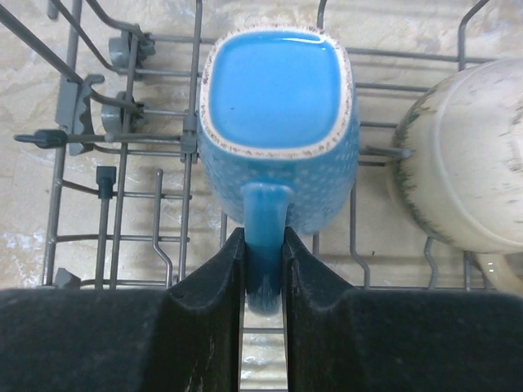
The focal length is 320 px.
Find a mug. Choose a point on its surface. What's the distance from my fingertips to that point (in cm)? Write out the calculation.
Where the fingertips would meet: at (264, 234), depth ~ 15.0 cm
Mug: at (279, 134), depth ~ 10.3 cm
Ahead = object depth - fingertip depth = 10.3 - 15.0 = -4.7 cm
Right of the fingertips ~ 0.5 cm
Down from the fingertips ~ -3.7 cm
Straight-line distance = sqrt(ahead**2 + right**2 + down**2) = sqrt((-4.7)**2 + 0.5**2 + (-3.7)**2) = 6.0 cm
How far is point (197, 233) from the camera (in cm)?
24.6
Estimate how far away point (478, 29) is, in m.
0.28
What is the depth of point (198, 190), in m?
0.25
